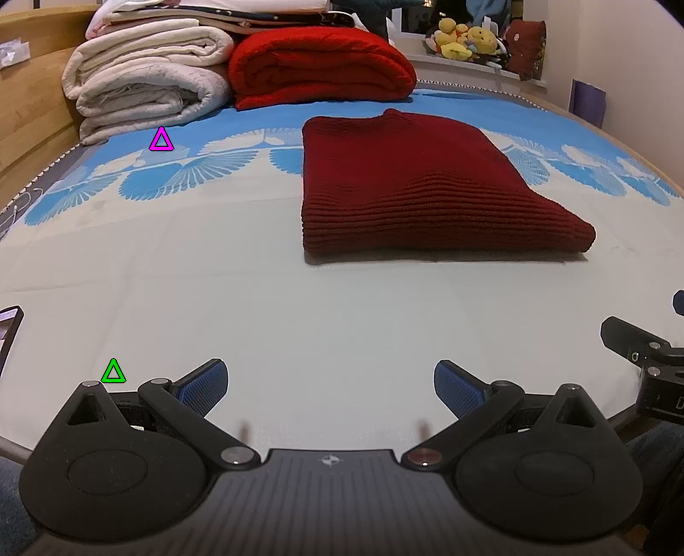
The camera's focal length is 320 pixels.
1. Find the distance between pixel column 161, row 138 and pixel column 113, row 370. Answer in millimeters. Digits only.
746
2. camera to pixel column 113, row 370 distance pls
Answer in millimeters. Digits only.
221
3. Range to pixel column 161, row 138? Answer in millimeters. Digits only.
721
